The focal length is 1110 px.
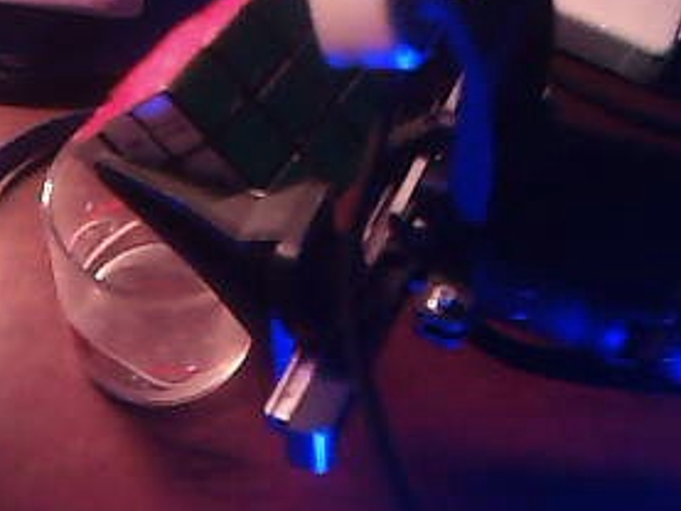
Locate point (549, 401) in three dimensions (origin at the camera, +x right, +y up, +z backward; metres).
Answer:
(0.082, -0.057, -0.451)

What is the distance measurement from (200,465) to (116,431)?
34 millimetres

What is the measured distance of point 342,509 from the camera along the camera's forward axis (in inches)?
16.38

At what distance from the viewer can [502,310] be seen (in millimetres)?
288

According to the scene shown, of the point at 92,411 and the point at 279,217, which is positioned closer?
the point at 279,217

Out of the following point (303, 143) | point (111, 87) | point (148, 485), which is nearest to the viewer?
point (303, 143)

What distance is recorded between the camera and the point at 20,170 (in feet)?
1.52

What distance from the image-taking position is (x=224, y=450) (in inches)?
16.53

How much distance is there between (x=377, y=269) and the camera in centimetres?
28.4

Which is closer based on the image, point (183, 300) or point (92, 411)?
point (183, 300)

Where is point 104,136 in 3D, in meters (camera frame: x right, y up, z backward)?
(-0.064, 0.032, -0.296)

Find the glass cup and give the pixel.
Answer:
(138, 305)

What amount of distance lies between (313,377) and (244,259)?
34 mm

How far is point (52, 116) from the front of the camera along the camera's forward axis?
18.75 inches

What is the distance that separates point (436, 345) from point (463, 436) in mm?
38

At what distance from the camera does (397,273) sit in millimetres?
287

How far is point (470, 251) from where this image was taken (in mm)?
280

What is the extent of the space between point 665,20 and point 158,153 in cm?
31.5
